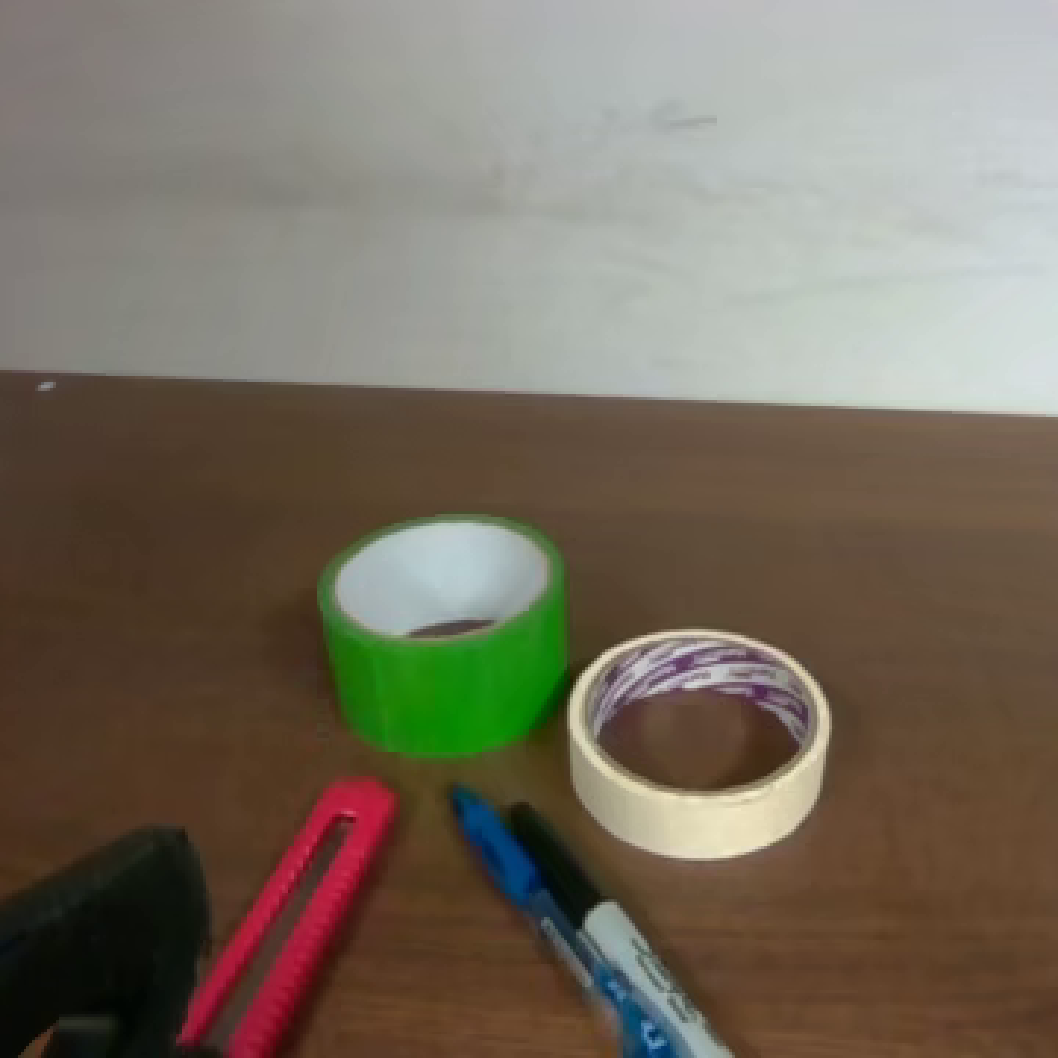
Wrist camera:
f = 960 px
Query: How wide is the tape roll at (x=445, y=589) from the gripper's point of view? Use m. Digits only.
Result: 0.083
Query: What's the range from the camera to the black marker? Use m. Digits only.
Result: 0.267
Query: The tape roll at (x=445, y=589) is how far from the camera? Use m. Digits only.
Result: 0.390
